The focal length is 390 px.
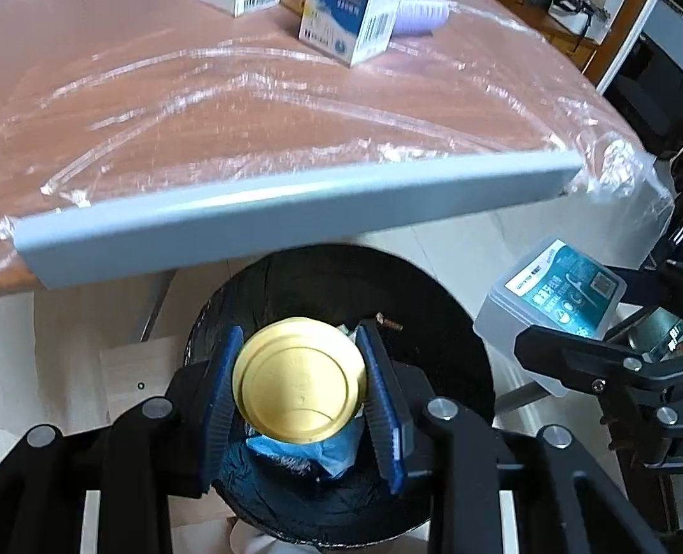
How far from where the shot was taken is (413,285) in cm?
32.5

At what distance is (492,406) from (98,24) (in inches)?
16.47

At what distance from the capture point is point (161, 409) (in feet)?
0.24

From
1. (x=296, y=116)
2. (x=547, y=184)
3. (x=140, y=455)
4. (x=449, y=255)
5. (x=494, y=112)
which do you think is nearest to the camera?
(x=140, y=455)

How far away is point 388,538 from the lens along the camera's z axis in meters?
0.21

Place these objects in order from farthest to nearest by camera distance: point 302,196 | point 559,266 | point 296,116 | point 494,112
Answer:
point 494,112 → point 296,116 → point 559,266 → point 302,196

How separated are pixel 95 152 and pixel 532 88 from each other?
325 millimetres

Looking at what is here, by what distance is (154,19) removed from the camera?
21.4 centimetres

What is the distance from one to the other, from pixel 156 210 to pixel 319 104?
114 mm

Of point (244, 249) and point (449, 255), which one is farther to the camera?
point (449, 255)

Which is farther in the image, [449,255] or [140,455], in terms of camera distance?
[449,255]

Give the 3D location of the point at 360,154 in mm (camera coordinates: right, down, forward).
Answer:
(10, -59, 182)

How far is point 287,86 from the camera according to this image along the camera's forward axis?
0.20 m

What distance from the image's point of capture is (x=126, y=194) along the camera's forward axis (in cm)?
14.1

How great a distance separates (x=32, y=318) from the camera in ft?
2.50

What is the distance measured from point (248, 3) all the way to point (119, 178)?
185mm

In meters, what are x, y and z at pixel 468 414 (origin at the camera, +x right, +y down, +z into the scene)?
(0.028, 0.030, 0.078)

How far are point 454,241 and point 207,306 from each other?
1.03 metres

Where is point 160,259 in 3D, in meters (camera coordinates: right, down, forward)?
(-0.070, -0.006, 0.140)

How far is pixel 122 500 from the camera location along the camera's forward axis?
4.9cm

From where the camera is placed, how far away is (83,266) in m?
0.12

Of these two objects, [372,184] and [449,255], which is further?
[449,255]

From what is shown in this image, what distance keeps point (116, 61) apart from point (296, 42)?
0.12 m
